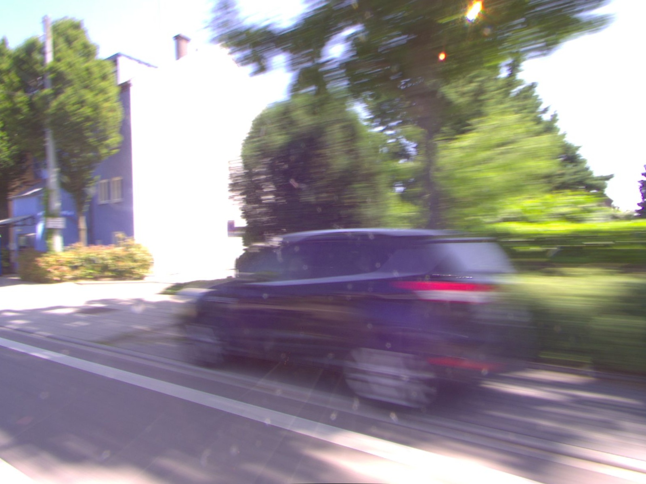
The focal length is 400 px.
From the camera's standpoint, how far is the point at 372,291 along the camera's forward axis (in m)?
3.81

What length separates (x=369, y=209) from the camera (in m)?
12.6

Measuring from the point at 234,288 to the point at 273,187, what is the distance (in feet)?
24.2

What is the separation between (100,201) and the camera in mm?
22074

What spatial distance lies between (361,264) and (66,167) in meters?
18.7

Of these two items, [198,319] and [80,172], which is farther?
[80,172]

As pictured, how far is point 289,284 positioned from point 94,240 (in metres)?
21.7

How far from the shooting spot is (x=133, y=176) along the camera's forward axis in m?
20.2

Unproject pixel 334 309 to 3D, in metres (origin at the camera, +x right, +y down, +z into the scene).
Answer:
(0.12, 0.66, 4.05)

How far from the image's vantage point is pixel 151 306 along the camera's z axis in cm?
1013

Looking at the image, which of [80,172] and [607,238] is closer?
[607,238]

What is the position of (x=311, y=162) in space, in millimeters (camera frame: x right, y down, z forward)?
(-338, -2220, 11526)

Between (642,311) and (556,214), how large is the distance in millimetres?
8997

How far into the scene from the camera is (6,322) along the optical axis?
8914mm

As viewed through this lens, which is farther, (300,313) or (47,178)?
(47,178)

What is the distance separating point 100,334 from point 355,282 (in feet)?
18.8

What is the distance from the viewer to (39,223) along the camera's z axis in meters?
20.4

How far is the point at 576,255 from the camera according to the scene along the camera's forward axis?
8.90 m

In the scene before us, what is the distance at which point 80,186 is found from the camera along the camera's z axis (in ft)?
60.2

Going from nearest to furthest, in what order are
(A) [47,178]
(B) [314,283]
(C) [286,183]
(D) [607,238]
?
(B) [314,283] < (D) [607,238] < (C) [286,183] < (A) [47,178]

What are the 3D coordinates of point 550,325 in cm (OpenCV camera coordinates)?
(289, 102, 491)

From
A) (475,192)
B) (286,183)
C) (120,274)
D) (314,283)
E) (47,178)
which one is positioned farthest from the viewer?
(47,178)

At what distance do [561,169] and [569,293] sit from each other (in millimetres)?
29092
